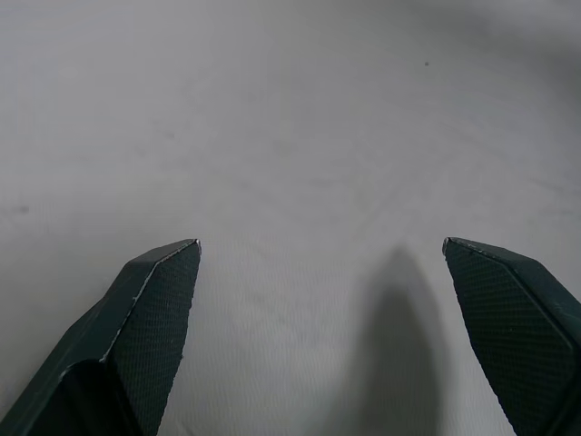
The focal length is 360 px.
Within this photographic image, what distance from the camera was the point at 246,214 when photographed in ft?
0.37

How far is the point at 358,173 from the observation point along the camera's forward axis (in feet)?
0.42

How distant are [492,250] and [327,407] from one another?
0.179 ft

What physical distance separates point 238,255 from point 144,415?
4.8 cm

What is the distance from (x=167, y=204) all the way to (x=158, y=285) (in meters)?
0.04

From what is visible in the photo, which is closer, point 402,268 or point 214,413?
point 214,413

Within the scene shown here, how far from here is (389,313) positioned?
10.0cm

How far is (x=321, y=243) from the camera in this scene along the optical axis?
0.359 ft

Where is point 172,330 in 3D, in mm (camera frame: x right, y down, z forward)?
(-26, 25, 80)

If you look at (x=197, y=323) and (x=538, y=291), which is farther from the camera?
(x=197, y=323)

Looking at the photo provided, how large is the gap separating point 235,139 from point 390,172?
59 mm

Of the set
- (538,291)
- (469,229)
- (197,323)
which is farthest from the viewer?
(469,229)

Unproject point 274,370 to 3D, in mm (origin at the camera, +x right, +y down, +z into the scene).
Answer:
(-4, 37, 88)

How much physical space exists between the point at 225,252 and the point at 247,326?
0.074 ft

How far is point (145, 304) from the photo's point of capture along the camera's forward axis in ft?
0.22

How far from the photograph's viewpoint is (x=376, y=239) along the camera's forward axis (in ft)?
0.37

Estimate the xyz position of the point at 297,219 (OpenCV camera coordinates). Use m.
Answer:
(0.002, 0.000, 0.113)

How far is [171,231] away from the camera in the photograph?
107 mm

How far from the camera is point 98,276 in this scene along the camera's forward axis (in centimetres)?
9.7

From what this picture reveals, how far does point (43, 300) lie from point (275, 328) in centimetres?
6.1

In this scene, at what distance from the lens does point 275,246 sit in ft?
0.35

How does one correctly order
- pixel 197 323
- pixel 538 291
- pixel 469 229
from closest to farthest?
1. pixel 538 291
2. pixel 197 323
3. pixel 469 229
